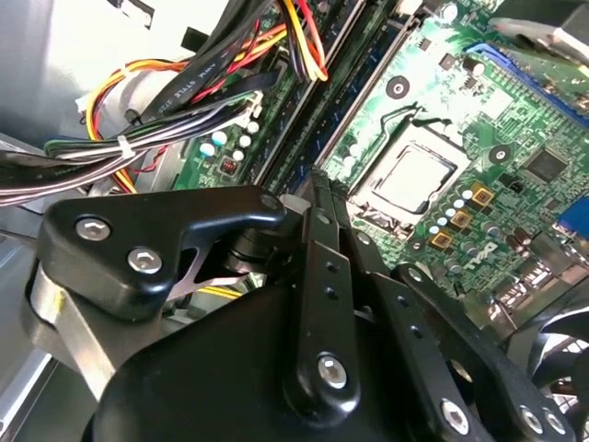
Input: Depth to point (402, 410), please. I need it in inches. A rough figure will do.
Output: Close to 3 inches.
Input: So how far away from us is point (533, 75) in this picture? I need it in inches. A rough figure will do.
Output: It's about 6 inches away.
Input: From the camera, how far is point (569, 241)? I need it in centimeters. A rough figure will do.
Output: Roughly 24 centimeters from the viewpoint.
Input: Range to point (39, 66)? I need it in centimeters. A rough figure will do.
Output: The camera is 19 centimeters from point (39, 66).
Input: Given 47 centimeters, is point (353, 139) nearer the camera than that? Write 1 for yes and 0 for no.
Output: 1
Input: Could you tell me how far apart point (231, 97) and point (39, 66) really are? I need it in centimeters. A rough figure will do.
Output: Straight line: 13 centimeters.
